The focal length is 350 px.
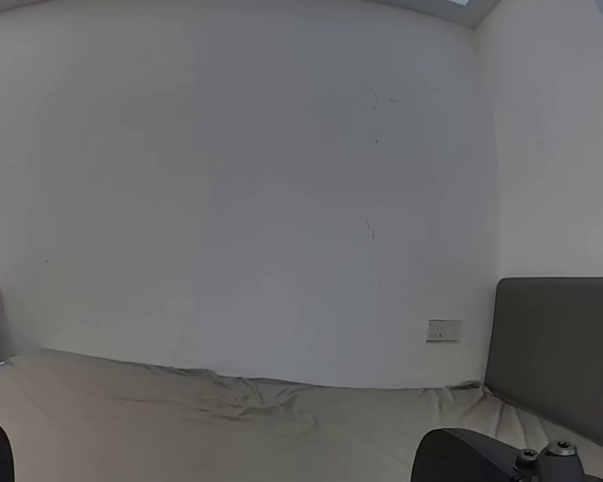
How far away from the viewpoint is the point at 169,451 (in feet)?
2.208

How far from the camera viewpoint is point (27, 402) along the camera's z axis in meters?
0.689

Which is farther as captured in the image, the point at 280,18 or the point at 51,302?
the point at 280,18

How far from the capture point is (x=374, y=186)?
58.82 inches

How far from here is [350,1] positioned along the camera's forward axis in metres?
1.584

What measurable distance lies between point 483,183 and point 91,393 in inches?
71.87

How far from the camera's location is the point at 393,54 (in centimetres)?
158.3

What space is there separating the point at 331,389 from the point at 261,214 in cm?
75.3

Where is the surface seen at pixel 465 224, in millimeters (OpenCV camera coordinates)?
(760, -79, 1546)

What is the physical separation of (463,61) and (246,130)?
124.2cm

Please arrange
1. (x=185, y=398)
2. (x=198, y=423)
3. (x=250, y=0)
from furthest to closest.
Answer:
(x=250, y=0)
(x=185, y=398)
(x=198, y=423)

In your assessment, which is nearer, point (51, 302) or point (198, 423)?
point (198, 423)

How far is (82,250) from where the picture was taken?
50.05 inches

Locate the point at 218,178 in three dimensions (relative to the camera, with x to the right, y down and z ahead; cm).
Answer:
(-33.1, -25.4, 139.1)

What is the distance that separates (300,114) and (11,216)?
1389mm

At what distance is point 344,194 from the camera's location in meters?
1.470

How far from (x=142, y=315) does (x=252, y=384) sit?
0.523m

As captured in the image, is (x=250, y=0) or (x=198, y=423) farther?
(x=250, y=0)

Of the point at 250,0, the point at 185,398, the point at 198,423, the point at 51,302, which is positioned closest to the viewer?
the point at 198,423

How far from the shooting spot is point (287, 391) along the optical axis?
1.244 metres

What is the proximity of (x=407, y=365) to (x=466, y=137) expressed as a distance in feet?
3.552

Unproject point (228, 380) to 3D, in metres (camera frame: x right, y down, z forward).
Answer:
(-0.264, 0.539, 1.276)

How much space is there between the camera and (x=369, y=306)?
4.734ft
